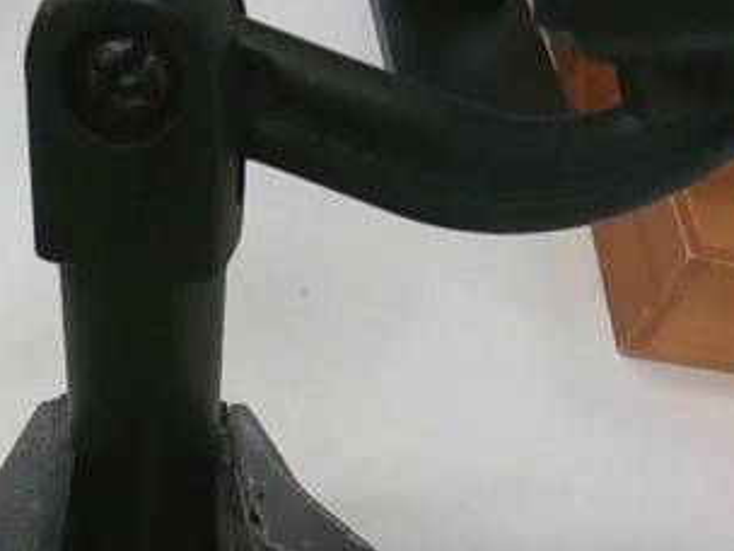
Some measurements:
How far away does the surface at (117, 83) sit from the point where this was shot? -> It's roughly 9.0 cm from the lens.
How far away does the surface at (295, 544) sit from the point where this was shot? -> It's roughly 9.2 cm from the lens.
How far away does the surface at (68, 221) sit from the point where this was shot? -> It's roughly 9.5 cm from the lens.
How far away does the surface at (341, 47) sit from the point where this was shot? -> It's roughly 44.7 cm from the lens.
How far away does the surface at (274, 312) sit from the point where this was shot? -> It's roughly 34.0 cm from the lens.
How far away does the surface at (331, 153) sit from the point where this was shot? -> It's roughly 9.7 cm from the lens.
